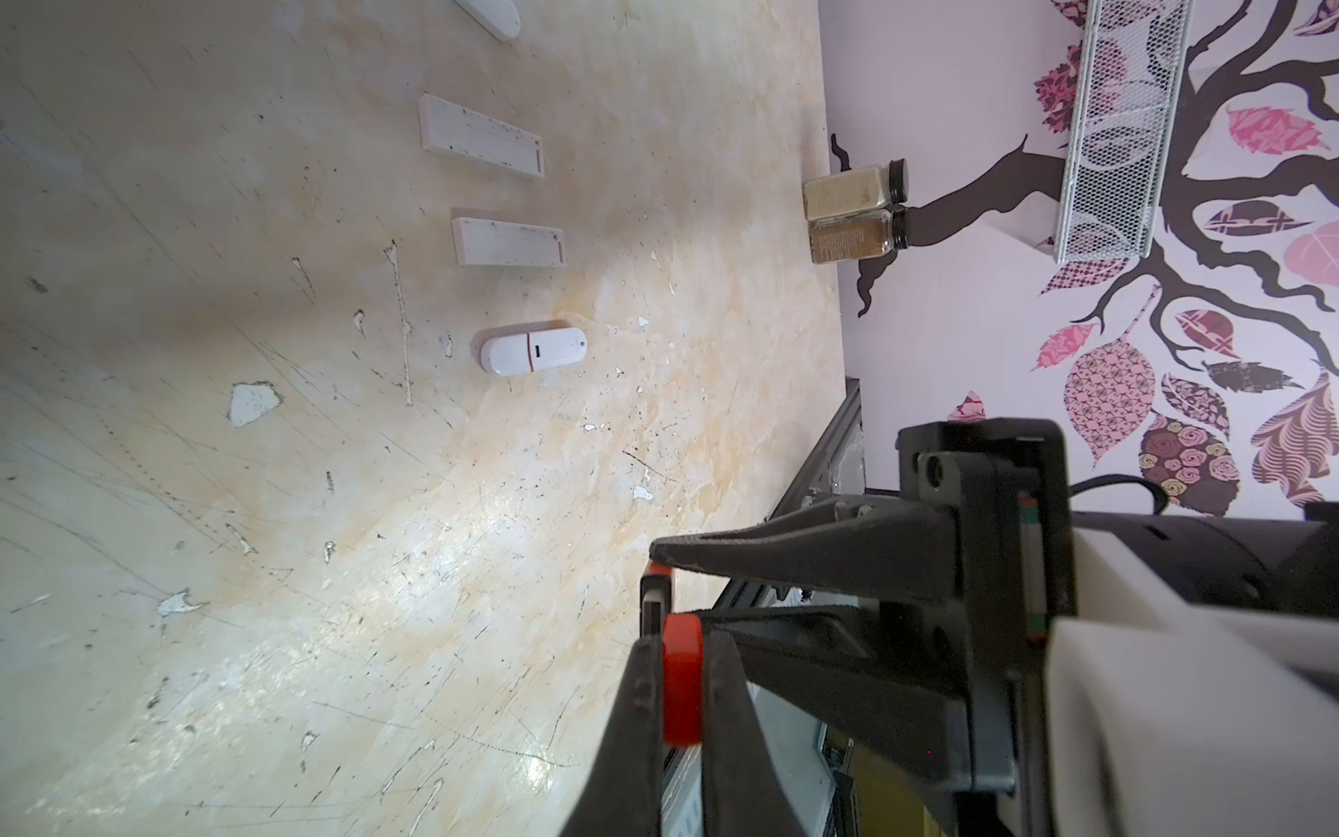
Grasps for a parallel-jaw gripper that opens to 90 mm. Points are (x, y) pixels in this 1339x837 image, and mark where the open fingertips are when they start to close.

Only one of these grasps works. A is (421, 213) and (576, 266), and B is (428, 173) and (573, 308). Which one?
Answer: A

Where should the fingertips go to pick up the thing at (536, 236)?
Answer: [[504, 198], [517, 292]]

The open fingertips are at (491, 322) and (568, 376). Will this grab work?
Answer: No

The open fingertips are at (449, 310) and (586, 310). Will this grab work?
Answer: No

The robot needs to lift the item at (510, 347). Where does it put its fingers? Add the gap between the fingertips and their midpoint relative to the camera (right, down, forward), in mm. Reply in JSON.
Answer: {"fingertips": [[528, 308], [539, 393]], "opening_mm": 39, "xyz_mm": [-69, -23, 230]}

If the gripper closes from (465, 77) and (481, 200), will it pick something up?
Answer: Yes

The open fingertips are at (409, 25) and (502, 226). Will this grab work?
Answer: No

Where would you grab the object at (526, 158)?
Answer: [[476, 91], [477, 193]]

